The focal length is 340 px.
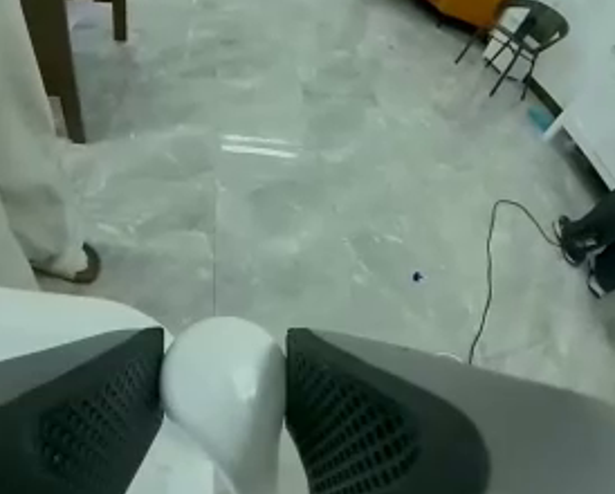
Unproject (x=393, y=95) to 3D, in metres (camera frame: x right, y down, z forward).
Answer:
(0.478, -0.759, 1.672)

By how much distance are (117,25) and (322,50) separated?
1.115 m

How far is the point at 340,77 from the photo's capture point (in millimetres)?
1607

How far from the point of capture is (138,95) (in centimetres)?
110.1

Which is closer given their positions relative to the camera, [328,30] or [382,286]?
[382,286]

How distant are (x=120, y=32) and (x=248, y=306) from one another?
4.520 ft

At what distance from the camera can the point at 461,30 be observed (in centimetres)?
280.4

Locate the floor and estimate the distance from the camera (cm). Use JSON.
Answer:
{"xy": [301, 142], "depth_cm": 125.9}

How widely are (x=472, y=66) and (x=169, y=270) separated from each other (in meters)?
2.605

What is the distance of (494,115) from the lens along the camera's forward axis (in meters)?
1.957

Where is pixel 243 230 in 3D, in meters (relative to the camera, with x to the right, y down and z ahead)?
(-0.185, -0.046, 0.990)

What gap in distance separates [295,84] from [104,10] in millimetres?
1182

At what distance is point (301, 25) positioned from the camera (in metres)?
1.815

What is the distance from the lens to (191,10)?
1.571 metres

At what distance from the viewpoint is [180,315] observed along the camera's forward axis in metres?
0.812

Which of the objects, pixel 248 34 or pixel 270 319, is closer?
pixel 270 319

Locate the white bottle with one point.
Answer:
(230,425)

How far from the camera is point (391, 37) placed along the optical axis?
2129mm

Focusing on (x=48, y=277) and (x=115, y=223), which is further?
(x=115, y=223)
